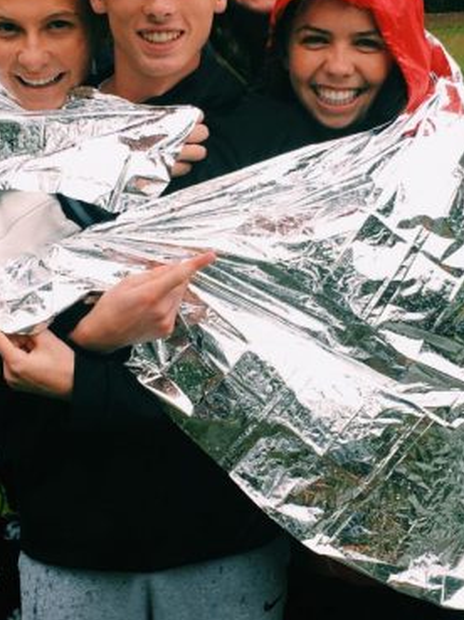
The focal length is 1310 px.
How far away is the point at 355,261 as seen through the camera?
5.68ft

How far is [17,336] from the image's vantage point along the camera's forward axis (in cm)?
168

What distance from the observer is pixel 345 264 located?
1732 millimetres

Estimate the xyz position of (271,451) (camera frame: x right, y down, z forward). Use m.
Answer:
(0.05, 0.19, 1.73)

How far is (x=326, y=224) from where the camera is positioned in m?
1.73

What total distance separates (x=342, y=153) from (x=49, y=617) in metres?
0.76

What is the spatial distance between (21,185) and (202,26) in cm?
37

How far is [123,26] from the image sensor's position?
1.83 m

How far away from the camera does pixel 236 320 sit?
5.67 ft

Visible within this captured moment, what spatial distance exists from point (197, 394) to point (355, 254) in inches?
11.0

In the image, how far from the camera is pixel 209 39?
2123mm

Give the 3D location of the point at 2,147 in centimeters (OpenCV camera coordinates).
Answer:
(-32, -22, 178)

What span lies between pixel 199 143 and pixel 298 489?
49 cm

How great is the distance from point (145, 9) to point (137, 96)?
0.45 feet

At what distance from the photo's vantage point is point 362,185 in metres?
1.75

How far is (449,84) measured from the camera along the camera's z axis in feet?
6.18

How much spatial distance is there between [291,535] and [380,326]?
0.32 metres

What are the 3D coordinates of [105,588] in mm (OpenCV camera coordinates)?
(-174, 382, 1800)
